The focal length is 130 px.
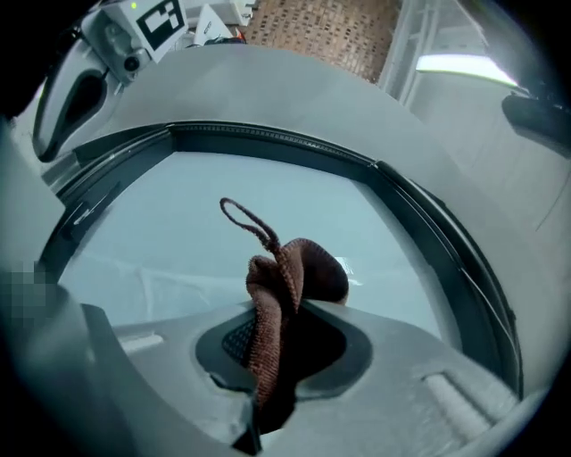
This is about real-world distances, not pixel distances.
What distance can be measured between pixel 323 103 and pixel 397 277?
556mm

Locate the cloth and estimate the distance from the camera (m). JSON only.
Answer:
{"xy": [285, 286], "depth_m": 0.086}

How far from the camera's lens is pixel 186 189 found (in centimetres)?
22.2

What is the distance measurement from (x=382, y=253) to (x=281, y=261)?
9.61 inches

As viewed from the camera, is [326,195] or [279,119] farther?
[279,119]

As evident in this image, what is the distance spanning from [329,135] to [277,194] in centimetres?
38.1

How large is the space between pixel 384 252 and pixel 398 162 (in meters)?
0.59

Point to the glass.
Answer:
(161, 233)

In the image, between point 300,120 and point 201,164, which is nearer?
point 201,164

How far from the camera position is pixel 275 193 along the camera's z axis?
0.28 metres

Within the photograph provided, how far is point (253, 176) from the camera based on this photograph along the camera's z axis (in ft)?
1.04

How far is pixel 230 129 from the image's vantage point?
35.0 cm

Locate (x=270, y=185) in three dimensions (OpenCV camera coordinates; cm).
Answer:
(-3.6, -9.8, 30.4)

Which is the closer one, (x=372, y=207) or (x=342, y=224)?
(x=342, y=224)

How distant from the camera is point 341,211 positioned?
0.30 meters

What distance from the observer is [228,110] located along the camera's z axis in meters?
0.36

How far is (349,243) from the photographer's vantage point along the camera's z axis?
229 millimetres

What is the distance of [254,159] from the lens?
0.40m

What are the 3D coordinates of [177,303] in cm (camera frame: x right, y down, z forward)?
(-11.0, 7.8, 10.4)
